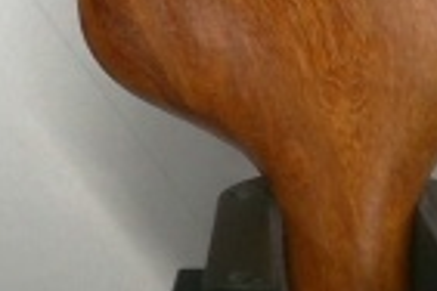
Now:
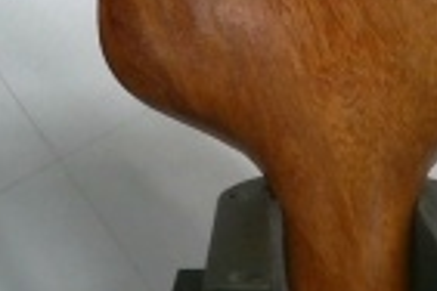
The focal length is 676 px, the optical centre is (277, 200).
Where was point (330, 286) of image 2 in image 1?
moved
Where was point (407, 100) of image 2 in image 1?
moved
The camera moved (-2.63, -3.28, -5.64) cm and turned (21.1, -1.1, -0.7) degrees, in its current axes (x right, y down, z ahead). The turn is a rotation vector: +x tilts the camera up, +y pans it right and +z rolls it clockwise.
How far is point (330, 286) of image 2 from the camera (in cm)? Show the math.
Match in image 1: it moved, so can't triangulate
Depth by eye ~ 8.5 cm
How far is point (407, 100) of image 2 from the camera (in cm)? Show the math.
Match in image 1: it moved, so can't triangulate
Depth by eye ~ 8.8 cm
